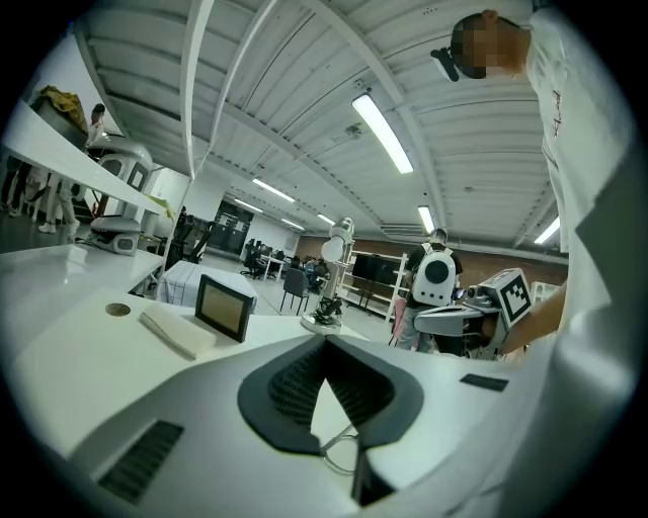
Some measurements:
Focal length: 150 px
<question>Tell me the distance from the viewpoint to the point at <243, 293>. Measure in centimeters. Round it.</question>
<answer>30 cm</answer>
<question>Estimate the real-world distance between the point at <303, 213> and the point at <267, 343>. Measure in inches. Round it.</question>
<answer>196 in</answer>
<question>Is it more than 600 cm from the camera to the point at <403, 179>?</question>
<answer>no</answer>
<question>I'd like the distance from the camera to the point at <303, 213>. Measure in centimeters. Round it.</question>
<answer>501 cm</answer>
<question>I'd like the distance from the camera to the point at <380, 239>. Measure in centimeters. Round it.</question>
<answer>478 cm</answer>
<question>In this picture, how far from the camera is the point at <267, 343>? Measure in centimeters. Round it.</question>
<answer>32 cm</answer>
